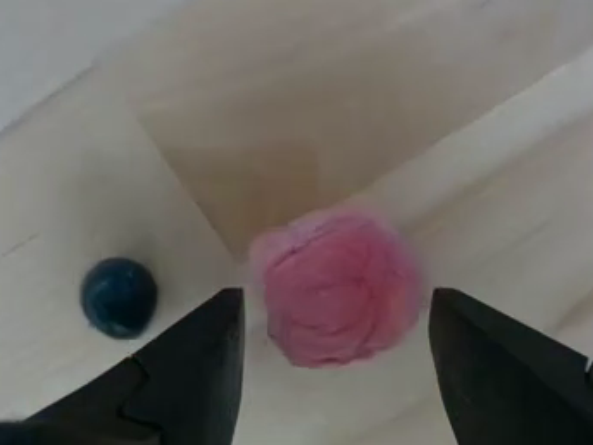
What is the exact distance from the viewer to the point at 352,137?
11.0 centimetres

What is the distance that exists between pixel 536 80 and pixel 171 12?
0.071 meters

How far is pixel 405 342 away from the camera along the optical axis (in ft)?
0.394

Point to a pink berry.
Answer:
[331, 287]

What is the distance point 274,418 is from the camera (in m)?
0.123

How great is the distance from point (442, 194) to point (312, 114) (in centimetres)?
3.1

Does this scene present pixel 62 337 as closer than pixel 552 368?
No

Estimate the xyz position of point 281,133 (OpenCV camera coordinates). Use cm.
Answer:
(-0.3, -1.7, 10.9)

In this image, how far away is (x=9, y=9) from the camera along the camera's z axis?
4.00 inches

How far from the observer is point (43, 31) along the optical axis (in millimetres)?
103

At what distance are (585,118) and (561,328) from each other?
4.4cm

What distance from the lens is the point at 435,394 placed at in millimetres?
91

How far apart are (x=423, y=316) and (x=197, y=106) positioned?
5.7 centimetres

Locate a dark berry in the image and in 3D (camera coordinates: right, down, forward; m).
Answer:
(118, 295), at (-0.036, 0.015, 0.112)

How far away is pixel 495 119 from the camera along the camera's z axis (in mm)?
111

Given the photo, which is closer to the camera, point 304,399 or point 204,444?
point 204,444

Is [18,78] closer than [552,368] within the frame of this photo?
No

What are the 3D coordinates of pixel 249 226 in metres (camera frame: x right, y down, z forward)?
(-0.010, 0.001, 0.113)

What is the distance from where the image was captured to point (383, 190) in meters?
0.113
